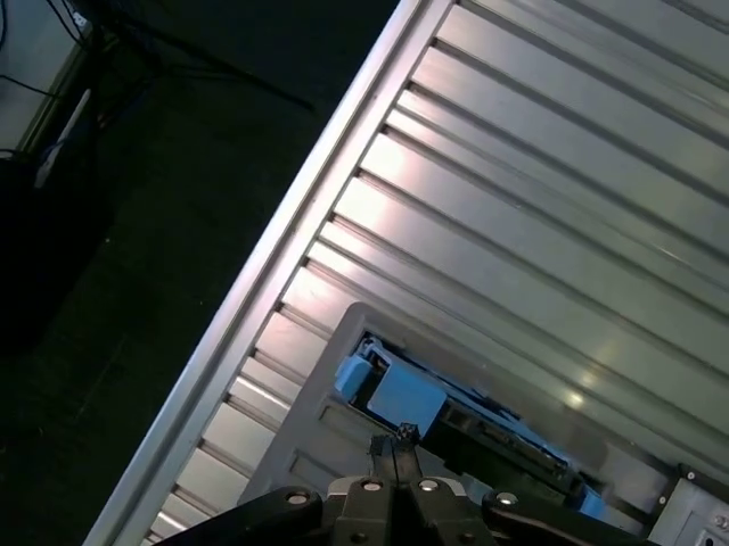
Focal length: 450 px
Relative to pixel 343,519, pixel 158,408 is further back by 103.0 centimetres.
Relative to pixel 721,328, pixel 29,35 is further back by 73.0 centimetres.
Relative to pixel 654,121, pixel 140,69 is further back by 78.0 centimetres.
Pixel 721,328 and pixel 158,408 are 115.0 centimetres apart.
